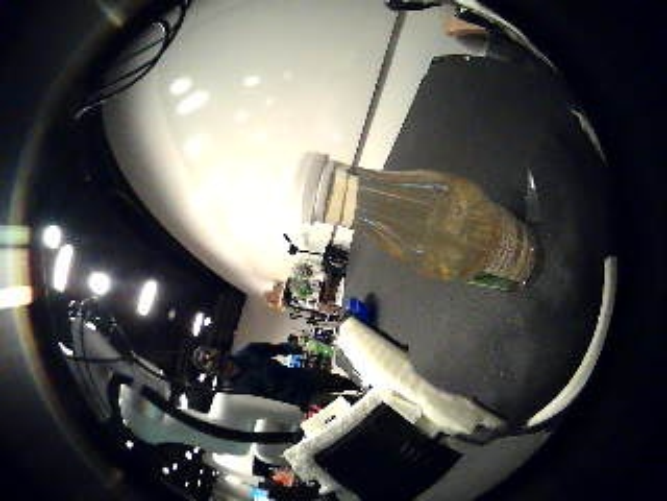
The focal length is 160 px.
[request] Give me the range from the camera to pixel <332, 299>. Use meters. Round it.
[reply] The depth is 1.62 m.
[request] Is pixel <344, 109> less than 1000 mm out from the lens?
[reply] Yes
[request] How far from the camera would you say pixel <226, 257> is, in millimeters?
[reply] Estimated at 2346 mm.
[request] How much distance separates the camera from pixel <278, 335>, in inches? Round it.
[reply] 188 in, roughly.
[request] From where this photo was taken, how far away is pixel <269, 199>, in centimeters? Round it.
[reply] Roughly 112 cm.
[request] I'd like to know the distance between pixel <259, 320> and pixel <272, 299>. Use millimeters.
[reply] 3347 mm or so.
